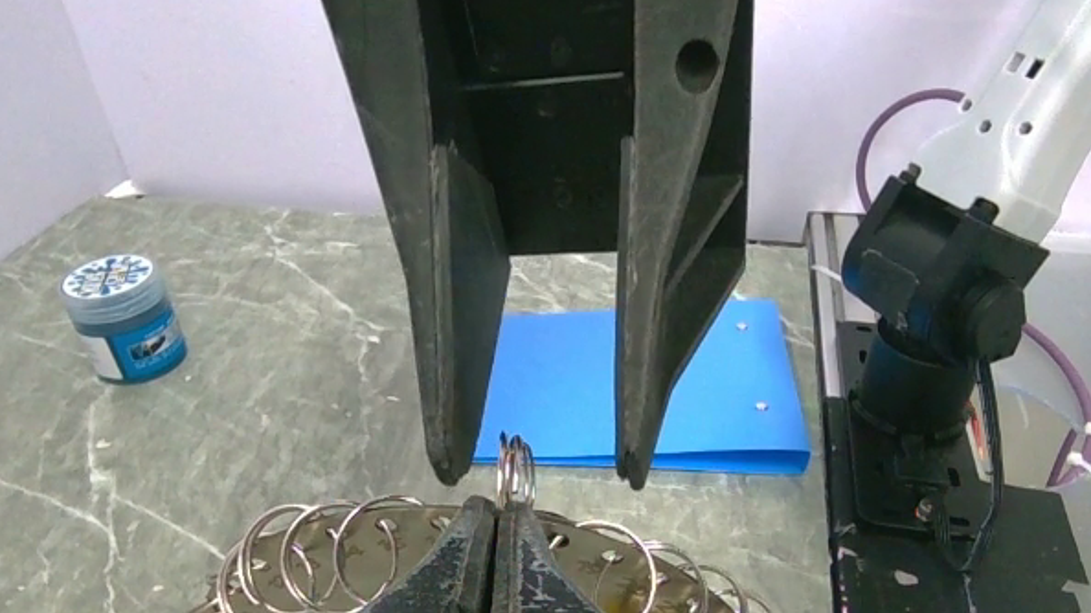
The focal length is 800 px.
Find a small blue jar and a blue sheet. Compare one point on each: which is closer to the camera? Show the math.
Small blue jar: pixel (111, 290), depth ≈ 52.3 cm
Blue sheet: pixel (728, 434), depth ≈ 47.1 cm
Compare the depths: 47.1 < 52.3
Closer: blue sheet
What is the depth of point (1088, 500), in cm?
44.1
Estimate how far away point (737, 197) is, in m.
0.188
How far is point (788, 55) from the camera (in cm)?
64.2
